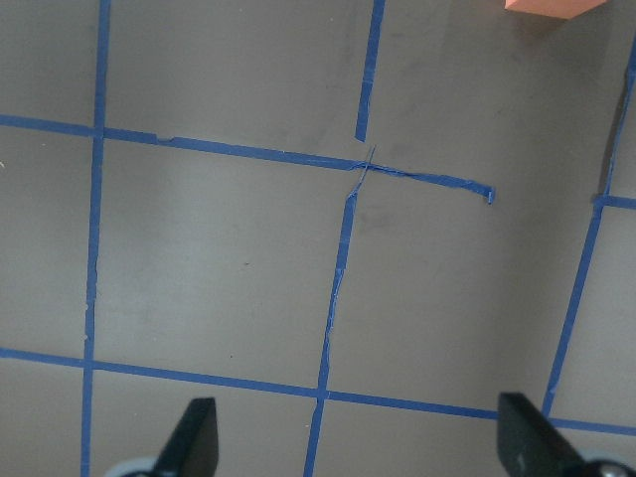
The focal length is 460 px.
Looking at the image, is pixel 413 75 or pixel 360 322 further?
pixel 360 322

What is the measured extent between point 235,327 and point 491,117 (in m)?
0.321

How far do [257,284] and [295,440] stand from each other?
178mm

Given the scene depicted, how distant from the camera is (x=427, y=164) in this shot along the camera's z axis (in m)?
0.436

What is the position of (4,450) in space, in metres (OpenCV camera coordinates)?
(-0.345, 0.231, 0.501)

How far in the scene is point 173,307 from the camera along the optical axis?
467 millimetres

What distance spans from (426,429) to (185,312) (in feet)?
0.926

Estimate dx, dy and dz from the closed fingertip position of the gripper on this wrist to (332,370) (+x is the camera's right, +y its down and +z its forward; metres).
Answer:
(0.001, 0.077, 0.318)

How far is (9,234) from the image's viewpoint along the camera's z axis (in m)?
0.453

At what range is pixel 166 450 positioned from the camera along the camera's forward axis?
115 millimetres

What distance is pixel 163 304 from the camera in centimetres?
46.6

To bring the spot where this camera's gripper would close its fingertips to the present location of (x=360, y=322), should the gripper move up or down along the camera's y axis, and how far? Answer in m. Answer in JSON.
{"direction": "down", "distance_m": 0.026}

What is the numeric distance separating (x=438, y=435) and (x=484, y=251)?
20.4 centimetres

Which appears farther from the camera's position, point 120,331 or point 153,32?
point 120,331

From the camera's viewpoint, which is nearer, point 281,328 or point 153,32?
point 153,32

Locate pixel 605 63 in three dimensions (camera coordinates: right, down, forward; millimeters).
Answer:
(260, -161, 416)

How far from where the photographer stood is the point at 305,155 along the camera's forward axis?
436mm

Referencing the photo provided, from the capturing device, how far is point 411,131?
43.0 cm

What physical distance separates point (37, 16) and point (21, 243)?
0.214 m

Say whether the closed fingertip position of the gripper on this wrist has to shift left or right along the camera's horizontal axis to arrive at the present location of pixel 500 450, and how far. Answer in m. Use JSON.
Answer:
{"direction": "right", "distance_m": 0.045}

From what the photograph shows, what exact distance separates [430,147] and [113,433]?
0.445 meters

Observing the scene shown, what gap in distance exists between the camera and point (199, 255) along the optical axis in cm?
45.6

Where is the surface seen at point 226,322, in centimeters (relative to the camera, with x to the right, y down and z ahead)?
(-9.5, 8.4, 46.9)

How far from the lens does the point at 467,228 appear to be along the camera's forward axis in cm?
44.8

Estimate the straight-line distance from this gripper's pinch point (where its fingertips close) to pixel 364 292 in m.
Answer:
0.303
